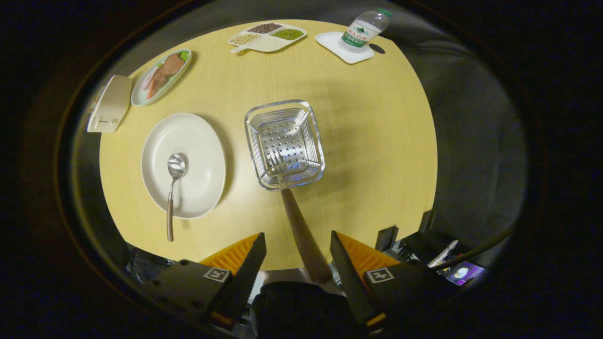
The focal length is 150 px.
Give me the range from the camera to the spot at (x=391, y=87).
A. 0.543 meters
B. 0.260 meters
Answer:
B
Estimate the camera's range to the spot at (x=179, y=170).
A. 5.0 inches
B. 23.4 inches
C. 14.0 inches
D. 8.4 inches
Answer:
D
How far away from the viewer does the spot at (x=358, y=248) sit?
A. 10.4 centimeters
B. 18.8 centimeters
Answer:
A
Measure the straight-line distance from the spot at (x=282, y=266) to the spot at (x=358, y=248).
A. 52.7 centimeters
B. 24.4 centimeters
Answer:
B
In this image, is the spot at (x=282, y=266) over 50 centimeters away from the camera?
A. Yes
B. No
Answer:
B
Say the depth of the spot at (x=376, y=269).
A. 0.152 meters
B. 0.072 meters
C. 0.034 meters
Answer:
B
